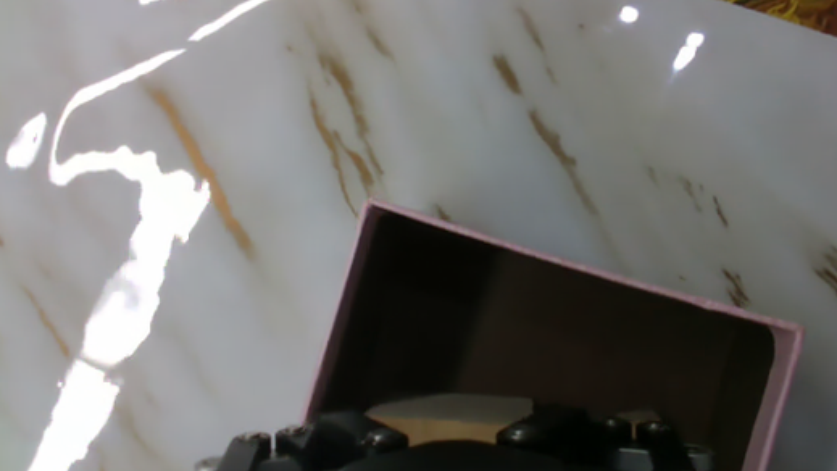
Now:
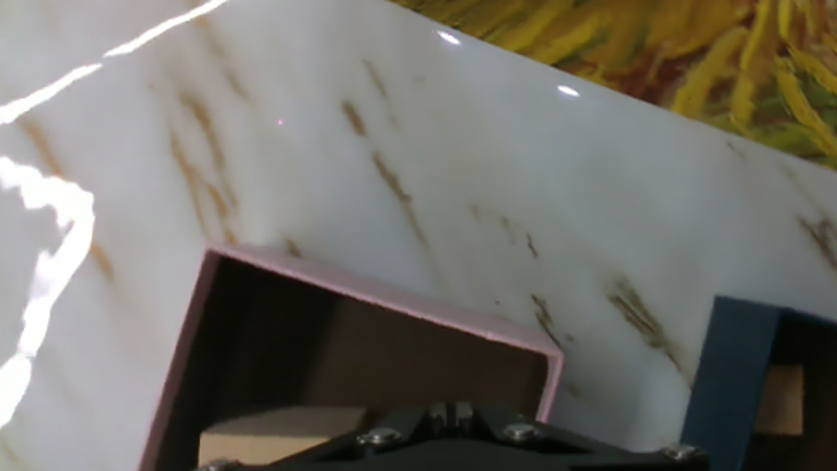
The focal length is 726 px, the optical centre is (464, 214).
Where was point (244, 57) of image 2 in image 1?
[385, 10]
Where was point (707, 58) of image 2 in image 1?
out of view
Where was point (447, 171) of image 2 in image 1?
[616, 129]
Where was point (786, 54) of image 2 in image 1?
out of view
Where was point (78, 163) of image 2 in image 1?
[209, 132]
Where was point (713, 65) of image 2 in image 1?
out of view
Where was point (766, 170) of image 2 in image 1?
out of view
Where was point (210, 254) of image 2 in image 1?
[372, 209]
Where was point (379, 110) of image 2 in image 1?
[537, 63]
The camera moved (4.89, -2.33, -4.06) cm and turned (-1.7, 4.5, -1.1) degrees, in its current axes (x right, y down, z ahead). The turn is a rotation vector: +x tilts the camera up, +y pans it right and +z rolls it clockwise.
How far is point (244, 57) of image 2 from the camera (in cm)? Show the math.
In image 1: (385, 10)
Lens distortion: small
Corrected for the turn = (385, 10) rotated by (1.7, -4.5, 1.1) degrees = (330, -18)
Disparity in x = 330 − 244 = 86 px
Pixels from centre = 330 − 464 = -134 px
Depth = (focal length × move right − pixels from centre × move ahead) ÷ disparity = (726 × 4.89 − (-134) × (-4.06)) ÷ 86 = (3550.14 − 544.04) ÷ 86 = 3006.1 ÷ 86 = 35.0 cm
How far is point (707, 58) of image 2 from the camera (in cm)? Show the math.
In image 1: out of view, so can't triangulate
Depth by eye ≈ 35.5 cm
